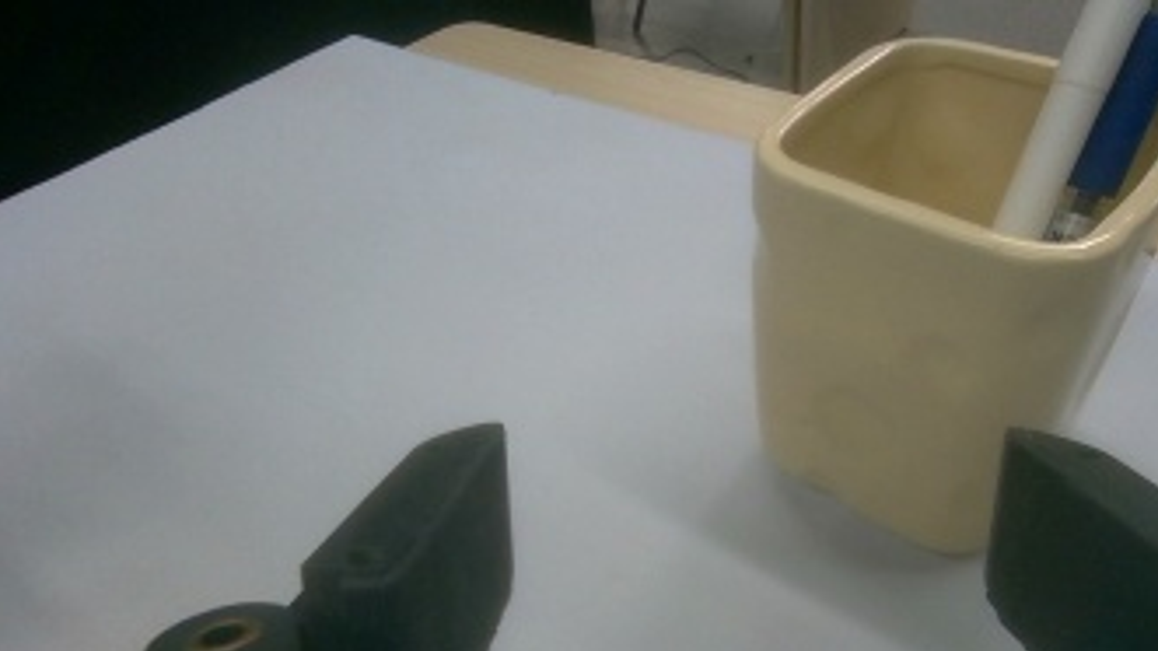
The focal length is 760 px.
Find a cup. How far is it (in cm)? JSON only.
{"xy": [918, 351], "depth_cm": 17.0}
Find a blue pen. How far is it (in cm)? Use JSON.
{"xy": [1142, 89], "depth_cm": 17.1}
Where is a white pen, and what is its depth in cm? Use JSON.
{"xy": [1061, 120], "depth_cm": 17.7}
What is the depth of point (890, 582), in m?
0.219
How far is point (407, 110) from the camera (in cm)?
45.4
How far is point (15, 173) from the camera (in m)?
0.672
